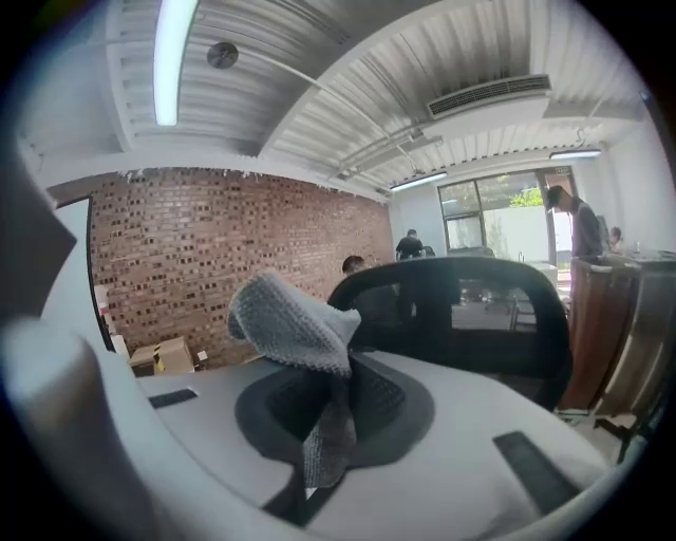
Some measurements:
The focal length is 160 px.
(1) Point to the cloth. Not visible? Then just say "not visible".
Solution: (298, 322)
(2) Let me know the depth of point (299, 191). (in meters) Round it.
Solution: 2.1 m
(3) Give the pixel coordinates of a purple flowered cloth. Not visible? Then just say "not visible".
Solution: not visible
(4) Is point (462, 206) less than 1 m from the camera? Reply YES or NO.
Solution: NO
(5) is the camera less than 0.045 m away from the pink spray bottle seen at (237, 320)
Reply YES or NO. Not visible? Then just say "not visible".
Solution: not visible
